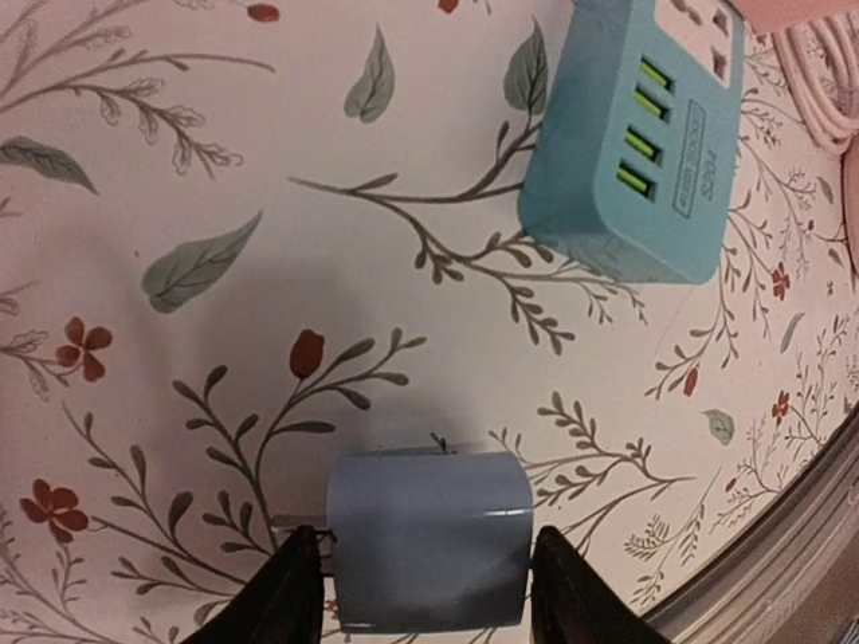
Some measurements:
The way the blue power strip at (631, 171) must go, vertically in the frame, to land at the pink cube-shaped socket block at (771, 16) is up.
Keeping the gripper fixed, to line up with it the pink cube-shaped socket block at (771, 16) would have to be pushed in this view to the left.
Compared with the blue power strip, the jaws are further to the left in the image.
